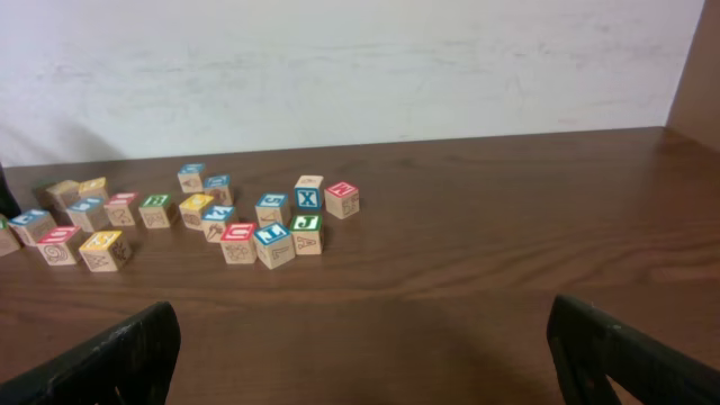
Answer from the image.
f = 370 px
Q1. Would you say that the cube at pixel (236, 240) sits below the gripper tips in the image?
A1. no

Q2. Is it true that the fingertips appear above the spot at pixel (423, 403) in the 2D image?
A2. yes

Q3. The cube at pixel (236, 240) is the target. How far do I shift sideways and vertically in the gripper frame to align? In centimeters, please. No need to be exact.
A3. 12 centimetres left / 11 centimetres down

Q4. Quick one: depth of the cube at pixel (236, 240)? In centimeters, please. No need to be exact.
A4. 36 centimetres

